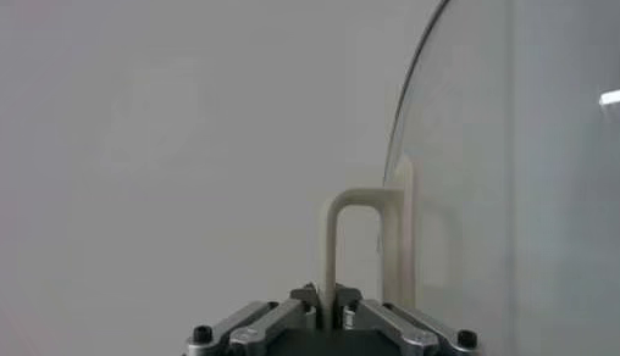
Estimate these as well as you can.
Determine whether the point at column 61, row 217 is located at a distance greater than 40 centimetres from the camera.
yes
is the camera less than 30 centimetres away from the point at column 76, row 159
no
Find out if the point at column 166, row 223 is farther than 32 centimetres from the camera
yes
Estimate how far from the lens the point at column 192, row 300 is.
58.2 centimetres
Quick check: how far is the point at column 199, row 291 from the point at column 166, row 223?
11.2 centimetres
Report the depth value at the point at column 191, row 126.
59.6 centimetres
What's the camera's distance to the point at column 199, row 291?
58.2 centimetres
